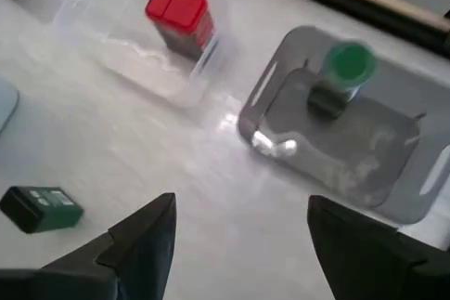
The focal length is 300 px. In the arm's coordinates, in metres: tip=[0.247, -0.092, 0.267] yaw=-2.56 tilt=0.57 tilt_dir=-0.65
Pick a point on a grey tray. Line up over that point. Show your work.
Grey tray: pixel (381, 153)
Where the gripper would land: (271, 207)
Offset right in the image ≈ 0.132 m
Offset up in the image ≈ 0.062 m
Image right, in the arm's axes = (cos(yaw), sin(yaw)) = (cos(-2.56), sin(-2.56)) = (-0.836, -0.549)
Image up, in the arm's axes = (-sin(yaw), cos(yaw)) = (0.549, -0.836)
Move = offset right × image right + offset up × image up = 0.132 × (-0.836, -0.549) + 0.062 × (0.549, -0.836) = (-0.076, -0.124) m
New position = tip + move = (0.247, -0.092) + (-0.076, -0.124) = (0.171, -0.216) m
Length of the move = √((-0.076)² + (-0.124)²) = 0.145 m
Already lined up (within 0.02 m)? 0.145 ≥ 0.02, so no
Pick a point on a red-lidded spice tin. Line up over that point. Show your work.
Red-lidded spice tin: pixel (177, 10)
Where the gripper would land: (271, 207)
Offset right in the image ≈ -0.090 m
Offset up in the image ≈ 0.211 m
Image right, in the arm's axes = (cos(yaw), sin(yaw)) = (cos(-2.56), sin(-2.56)) = (-0.836, -0.549)
Image up, in the arm's axes = (-sin(yaw), cos(yaw)) = (0.549, -0.836)
Move = offset right × image right + offset up × image up = -0.090 × (-0.836, -0.549) + 0.211 × (0.549, -0.836) = (0.191, -0.127) m
New position = tip + move = (0.247, -0.092) + (0.191, -0.127) = (0.438, -0.219) m
Length of the move = √(0.191² + (-0.127)²) = 0.229 m
Already lined up (within 0.02 m)? 0.229 ≥ 0.02, so no
